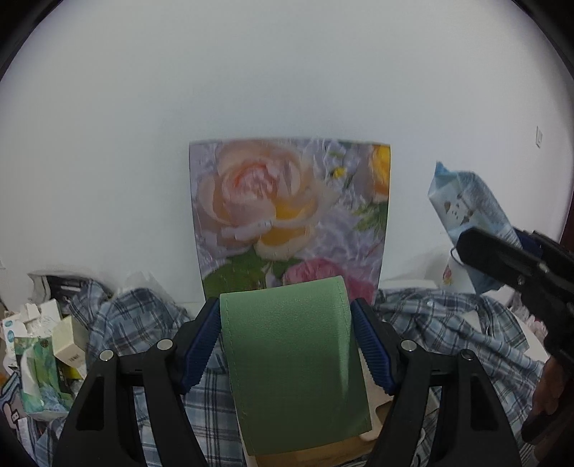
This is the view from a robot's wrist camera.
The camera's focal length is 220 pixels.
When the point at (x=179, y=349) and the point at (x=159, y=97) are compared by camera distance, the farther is the point at (x=159, y=97).
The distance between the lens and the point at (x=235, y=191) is 28.6 centimetres.
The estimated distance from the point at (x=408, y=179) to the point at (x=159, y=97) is 43.6 centimetres.
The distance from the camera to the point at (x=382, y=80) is 26.1 centimetres.
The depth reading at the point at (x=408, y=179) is 35.3 centimetres.
